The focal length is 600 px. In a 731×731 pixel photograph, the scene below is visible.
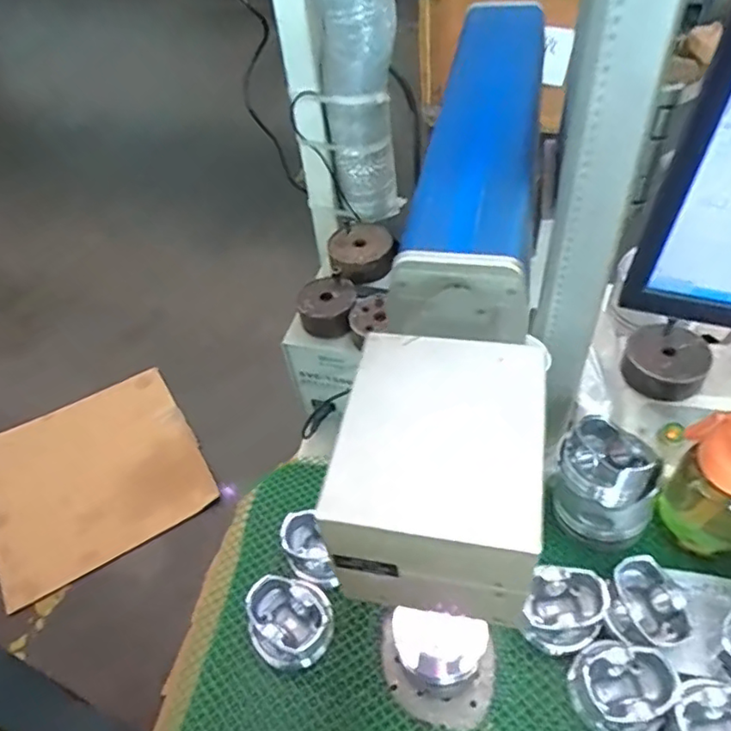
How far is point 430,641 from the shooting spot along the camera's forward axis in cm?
53.1

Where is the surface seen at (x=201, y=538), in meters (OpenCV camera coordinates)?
(-0.409, 0.433, 1.503)

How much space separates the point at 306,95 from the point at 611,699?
0.735 m

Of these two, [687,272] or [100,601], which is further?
[100,601]

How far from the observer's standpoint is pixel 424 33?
8.221 ft

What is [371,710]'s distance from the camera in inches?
21.92

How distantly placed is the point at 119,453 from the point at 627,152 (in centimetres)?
155.7

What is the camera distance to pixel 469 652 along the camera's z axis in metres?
0.525

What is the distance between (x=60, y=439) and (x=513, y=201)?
163.5 centimetres

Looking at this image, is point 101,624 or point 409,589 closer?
point 409,589

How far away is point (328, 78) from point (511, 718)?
0.730 metres

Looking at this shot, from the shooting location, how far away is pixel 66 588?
140.6cm

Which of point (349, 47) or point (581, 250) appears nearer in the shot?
point (581, 250)

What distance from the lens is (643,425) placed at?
0.720 meters

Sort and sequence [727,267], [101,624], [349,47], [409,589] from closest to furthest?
1. [409,589]
2. [727,267]
3. [349,47]
4. [101,624]

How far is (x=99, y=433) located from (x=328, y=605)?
1333 mm

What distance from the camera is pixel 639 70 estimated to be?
408mm

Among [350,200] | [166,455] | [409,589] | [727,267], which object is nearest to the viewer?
[409,589]

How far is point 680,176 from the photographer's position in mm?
456

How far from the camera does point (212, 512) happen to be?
153.0 centimetres

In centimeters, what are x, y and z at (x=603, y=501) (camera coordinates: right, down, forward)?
(23.5, 13.5, 59.4)

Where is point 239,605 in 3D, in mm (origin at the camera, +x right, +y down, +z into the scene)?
(-132, 251, 629)

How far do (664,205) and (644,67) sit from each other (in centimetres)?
11.8
